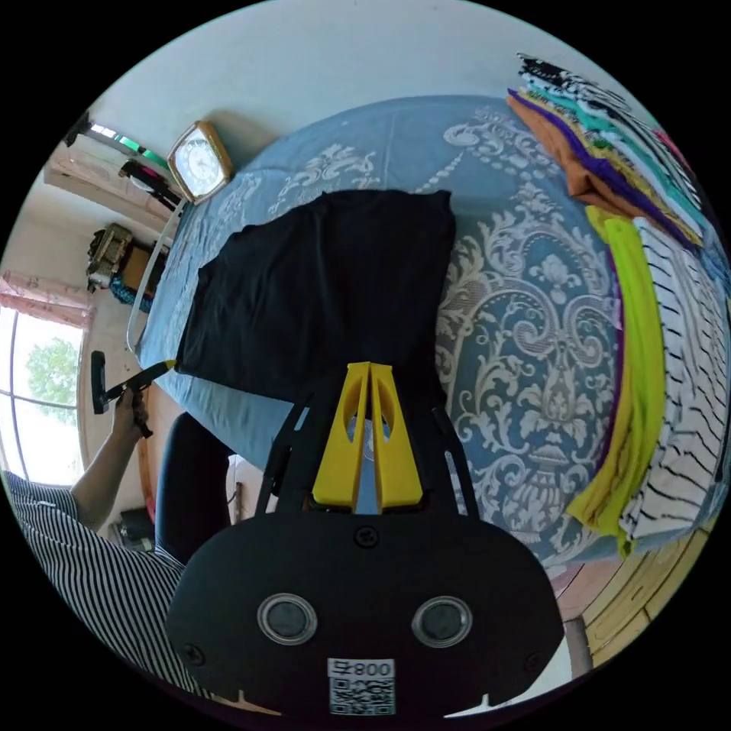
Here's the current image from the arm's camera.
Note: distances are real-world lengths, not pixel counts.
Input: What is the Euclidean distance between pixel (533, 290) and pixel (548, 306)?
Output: roughly 2.7 cm
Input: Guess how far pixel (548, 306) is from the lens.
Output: 19.8 cm.
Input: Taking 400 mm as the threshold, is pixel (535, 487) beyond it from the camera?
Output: No.
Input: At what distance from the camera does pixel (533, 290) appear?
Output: The camera is 20.7 cm from pixel (533, 290).
